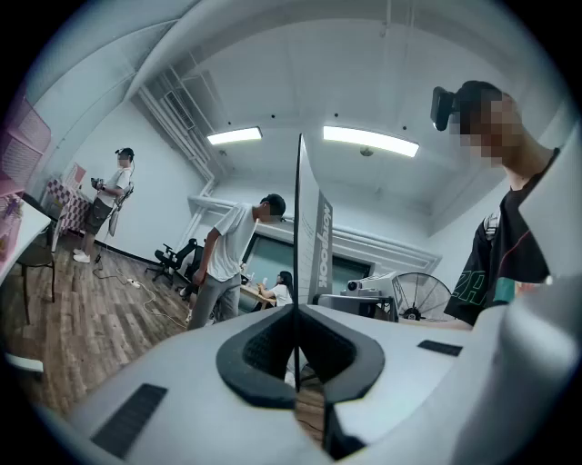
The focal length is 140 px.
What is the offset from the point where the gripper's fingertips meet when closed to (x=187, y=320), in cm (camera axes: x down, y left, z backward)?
(105.7, 139.1, -125.1)

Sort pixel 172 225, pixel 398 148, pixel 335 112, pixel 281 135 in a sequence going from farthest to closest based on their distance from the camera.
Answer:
pixel 172 225
pixel 281 135
pixel 335 112
pixel 398 148

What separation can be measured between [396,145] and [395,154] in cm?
67.9

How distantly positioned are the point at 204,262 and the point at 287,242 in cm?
213.8

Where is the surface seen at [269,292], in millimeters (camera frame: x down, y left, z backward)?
(784, 325, -1775)

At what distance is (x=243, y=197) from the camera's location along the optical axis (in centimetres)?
308.8

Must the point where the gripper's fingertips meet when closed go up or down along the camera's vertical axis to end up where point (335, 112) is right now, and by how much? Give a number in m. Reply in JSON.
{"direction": "up", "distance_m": 1.858}

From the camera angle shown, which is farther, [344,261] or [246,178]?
[246,178]

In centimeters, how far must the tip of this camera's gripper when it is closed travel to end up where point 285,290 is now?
193.4

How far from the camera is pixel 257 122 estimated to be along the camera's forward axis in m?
2.055

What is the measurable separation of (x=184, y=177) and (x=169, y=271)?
2273mm

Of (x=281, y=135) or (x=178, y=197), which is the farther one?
(x=178, y=197)

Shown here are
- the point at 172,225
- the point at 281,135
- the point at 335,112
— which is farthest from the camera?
the point at 172,225

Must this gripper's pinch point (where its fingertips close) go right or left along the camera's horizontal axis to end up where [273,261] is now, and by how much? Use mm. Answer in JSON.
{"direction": "left", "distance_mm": 445}

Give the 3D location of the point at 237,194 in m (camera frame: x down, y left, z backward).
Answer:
(-1.003, 1.363, -3.149)

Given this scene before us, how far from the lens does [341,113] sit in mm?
1529

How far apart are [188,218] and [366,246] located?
4192mm

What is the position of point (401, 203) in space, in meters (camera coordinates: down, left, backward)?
(-0.670, -2.269, -2.413)

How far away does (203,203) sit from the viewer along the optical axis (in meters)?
3.026

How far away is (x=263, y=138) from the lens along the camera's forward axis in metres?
2.347

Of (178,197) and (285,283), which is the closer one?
(285,283)

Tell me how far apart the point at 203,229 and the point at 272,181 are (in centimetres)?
211.1

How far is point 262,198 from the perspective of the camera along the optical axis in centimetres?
298.2

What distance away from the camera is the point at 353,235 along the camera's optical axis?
2.065 m

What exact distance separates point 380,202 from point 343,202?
31.14 inches

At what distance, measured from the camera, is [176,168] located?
2.494 metres

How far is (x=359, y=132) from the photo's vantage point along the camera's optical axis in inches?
51.62
